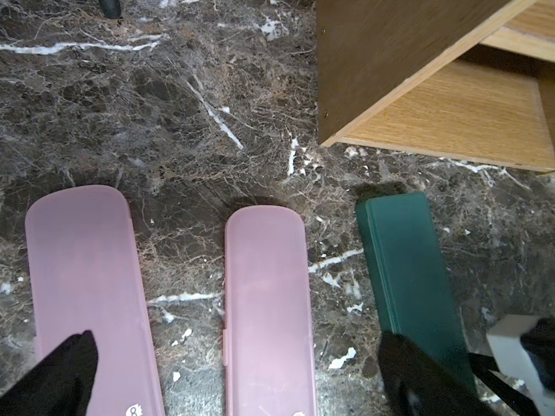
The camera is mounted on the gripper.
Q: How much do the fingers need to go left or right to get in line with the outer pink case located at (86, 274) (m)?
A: left by 0.119
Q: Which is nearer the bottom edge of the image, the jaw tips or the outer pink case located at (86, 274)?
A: the jaw tips
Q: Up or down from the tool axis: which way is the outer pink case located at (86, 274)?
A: down
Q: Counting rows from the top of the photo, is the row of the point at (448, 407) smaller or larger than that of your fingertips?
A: larger
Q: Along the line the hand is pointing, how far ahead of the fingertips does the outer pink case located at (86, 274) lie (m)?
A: 0.102
